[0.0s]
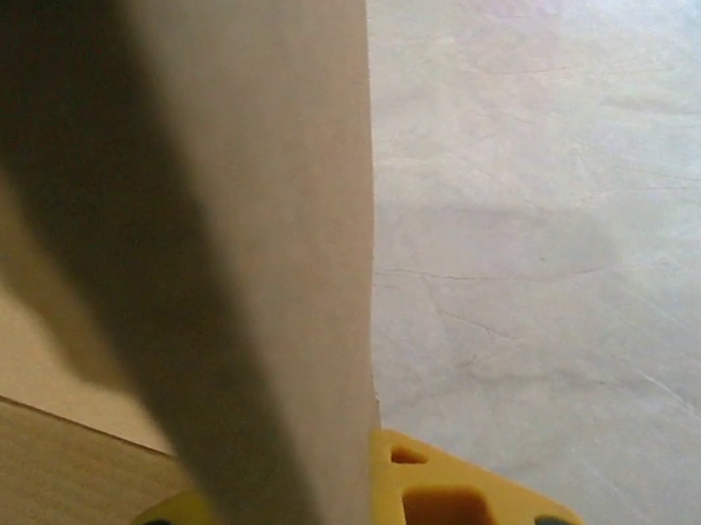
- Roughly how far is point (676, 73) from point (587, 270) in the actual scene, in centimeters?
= 14.1
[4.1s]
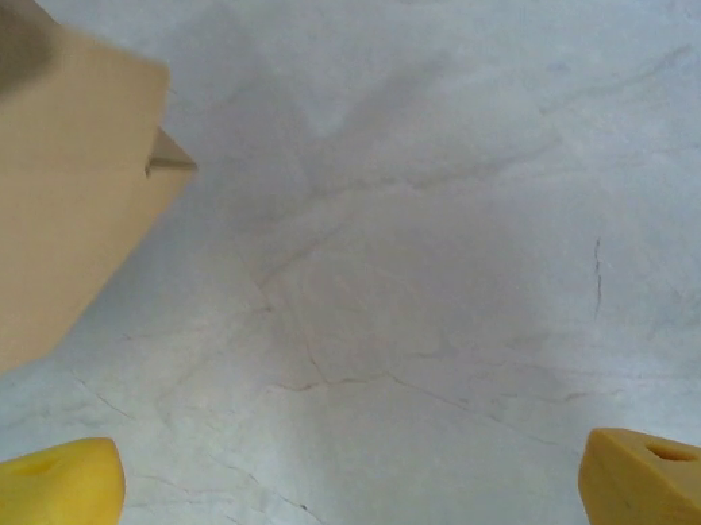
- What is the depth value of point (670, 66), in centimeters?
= 31.9
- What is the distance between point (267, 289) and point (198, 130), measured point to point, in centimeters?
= 14.2
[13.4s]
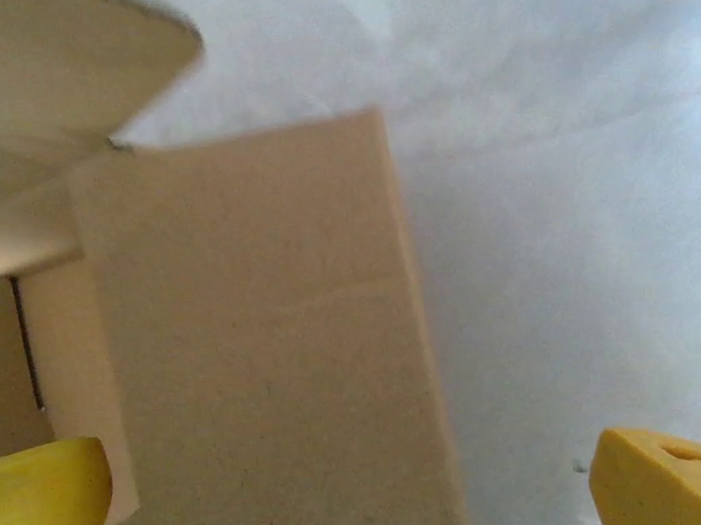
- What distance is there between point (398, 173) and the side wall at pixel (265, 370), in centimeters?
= 6.0
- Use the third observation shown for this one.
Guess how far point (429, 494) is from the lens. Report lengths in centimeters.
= 8.4
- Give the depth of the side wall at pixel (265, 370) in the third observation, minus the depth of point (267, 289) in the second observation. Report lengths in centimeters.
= -24.3
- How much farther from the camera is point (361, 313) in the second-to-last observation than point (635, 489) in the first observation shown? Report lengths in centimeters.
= 17.2
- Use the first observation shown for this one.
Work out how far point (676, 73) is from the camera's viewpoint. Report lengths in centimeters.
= 25.9
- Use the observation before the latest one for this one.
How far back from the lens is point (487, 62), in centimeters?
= 35.0
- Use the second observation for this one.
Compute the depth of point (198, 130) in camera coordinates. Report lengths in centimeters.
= 38.7
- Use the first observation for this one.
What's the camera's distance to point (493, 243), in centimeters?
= 20.1
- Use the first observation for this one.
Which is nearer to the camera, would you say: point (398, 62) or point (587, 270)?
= point (587, 270)
